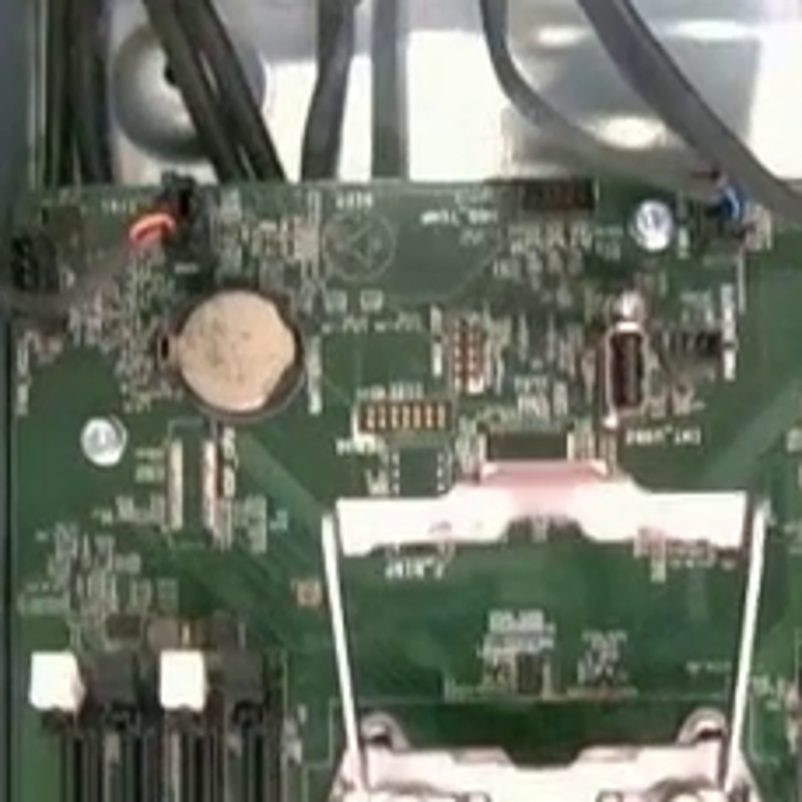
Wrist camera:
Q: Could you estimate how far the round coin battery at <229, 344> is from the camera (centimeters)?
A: 23.2 centimeters
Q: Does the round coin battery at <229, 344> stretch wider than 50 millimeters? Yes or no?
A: No
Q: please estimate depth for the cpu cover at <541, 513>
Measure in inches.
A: 9.3 inches
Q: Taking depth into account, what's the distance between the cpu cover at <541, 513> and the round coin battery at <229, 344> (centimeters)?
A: 5.9 centimeters
